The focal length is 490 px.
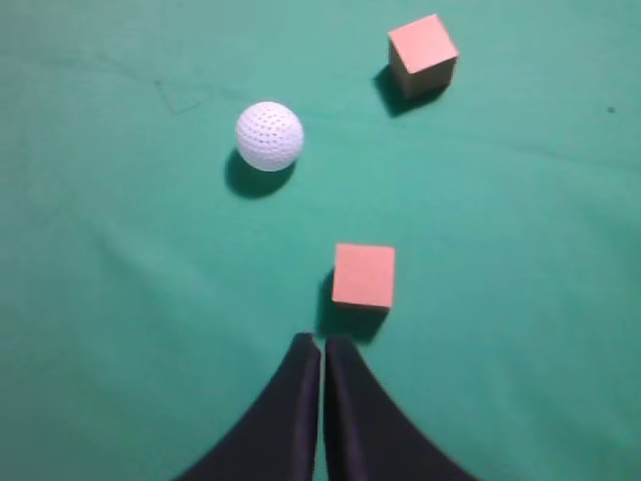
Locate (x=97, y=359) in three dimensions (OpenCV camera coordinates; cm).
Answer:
(-13.0, 7.9, 28.6)

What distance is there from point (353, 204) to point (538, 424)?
156 mm

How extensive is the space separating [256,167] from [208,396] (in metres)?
0.134

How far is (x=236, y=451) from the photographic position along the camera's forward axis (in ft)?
0.225

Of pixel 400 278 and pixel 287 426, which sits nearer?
pixel 287 426

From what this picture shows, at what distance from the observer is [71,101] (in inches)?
13.56

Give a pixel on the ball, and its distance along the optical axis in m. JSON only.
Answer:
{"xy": [267, 135], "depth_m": 0.282}

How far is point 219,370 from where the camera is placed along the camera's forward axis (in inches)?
10.99

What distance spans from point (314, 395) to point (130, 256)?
0.244m

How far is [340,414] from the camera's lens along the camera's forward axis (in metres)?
0.081

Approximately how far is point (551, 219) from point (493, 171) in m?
0.044

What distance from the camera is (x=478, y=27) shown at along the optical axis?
33.6 centimetres

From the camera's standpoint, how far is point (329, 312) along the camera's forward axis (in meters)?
0.285

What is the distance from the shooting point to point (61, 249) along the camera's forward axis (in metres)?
0.309

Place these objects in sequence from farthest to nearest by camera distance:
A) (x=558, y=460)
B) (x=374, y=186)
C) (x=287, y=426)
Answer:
(x=374, y=186)
(x=558, y=460)
(x=287, y=426)

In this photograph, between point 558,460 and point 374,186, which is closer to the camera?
point 558,460

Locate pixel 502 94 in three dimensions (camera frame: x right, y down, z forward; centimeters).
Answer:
(11.6, -8.2, 31.9)

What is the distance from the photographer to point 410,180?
306 millimetres
